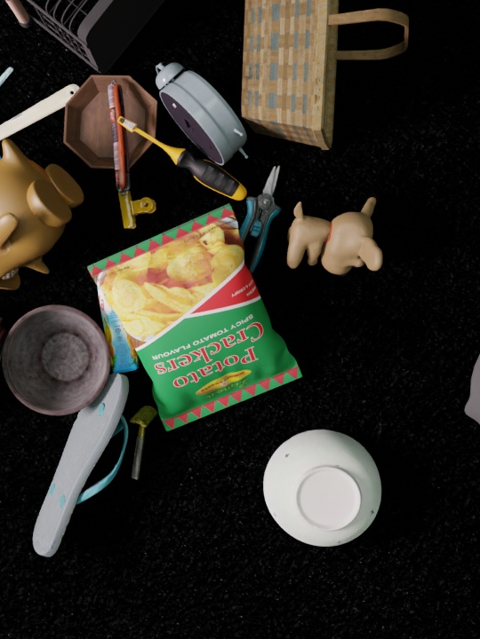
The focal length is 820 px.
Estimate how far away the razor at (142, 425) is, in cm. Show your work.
Edges: (152, 406), (132, 479)
Real span across the view ~ 10.2 cm
Span in the image = sqrt((152 - 132)**2 + (479 - 406)**2) = 76 px
Depth = focal length * real span / span in the image = 820 * 10.2 / 76 = 110.1 cm
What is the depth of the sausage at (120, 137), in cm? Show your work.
Edges: (113, 81), (123, 193)
Real span across the view ~ 14.8 cm
Span in the image = sqrt((123 - 113)**2 + (193 - 81)**2) = 112 px
Depth = focal length * real span / span in the image = 820 * 14.8 / 112 = 108.4 cm
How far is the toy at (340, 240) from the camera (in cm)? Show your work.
Edges: (286, 255), (383, 255)
Real span across the view ~ 12.3 cm
Span in the image = 383 - 286 = 97 px
Depth = focal length * real span / span in the image = 820 * 12.3 / 97 = 104.0 cm
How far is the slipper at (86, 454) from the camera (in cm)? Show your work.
Edges: (122, 374), (34, 551)
Real span across the view ~ 26.6 cm
Span in the image = sqrt((122 - 34)**2 + (551 - 374)**2) = 198 px
Depth = focal length * real span / span in the image = 820 * 26.6 / 198 = 110.2 cm
